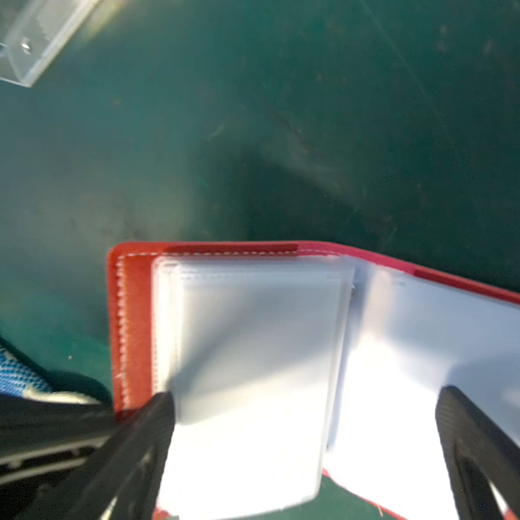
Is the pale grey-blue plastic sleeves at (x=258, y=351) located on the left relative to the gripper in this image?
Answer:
yes
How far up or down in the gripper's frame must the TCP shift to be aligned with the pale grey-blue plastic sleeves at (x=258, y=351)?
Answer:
up by 0.8 in
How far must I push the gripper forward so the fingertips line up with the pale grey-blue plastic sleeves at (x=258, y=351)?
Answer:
approximately 0.2 in
